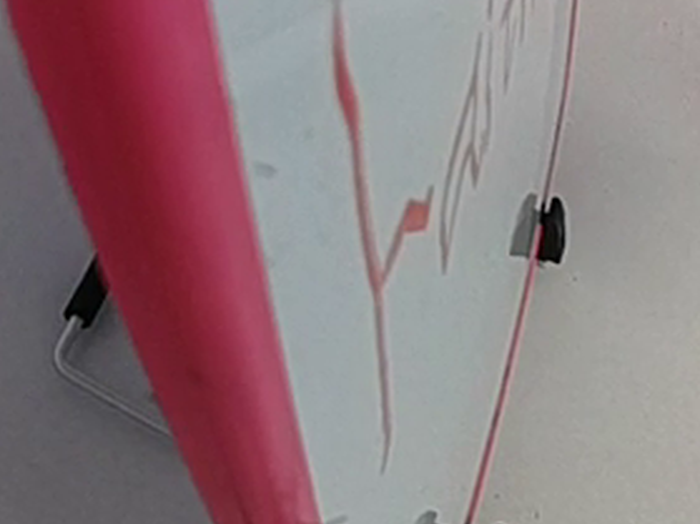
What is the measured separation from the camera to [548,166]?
414mm

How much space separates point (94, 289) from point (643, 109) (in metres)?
0.341

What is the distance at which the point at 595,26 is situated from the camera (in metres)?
0.519

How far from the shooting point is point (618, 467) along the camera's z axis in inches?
13.01

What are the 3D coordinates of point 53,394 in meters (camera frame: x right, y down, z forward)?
(-0.097, 0.045, 0.269)

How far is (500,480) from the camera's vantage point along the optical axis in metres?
0.309

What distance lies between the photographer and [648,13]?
55.6cm

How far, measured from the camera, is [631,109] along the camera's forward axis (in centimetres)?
47.8

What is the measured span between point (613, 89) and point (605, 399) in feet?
0.703

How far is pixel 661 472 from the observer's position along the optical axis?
0.336 m

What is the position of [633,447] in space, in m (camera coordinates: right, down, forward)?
(0.118, 0.078, 0.338)

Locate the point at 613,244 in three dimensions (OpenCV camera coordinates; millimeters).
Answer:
(129, -7, 404)

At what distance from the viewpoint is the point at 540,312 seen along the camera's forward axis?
0.363 meters

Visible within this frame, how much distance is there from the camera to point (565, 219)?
40.2 centimetres

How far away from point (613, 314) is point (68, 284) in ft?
0.775
